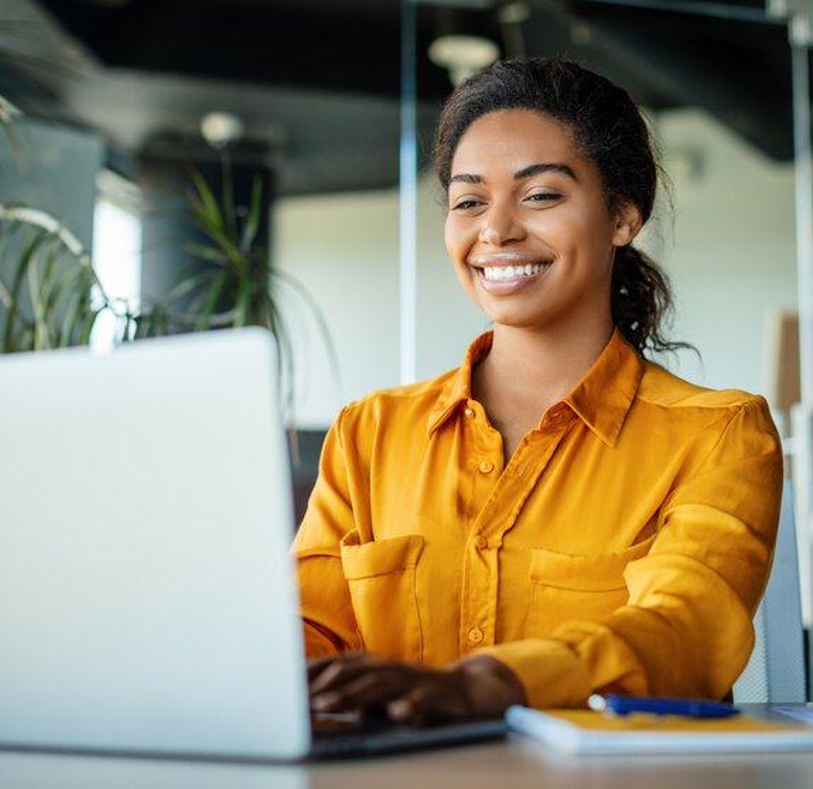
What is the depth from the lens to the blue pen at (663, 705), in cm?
108.9
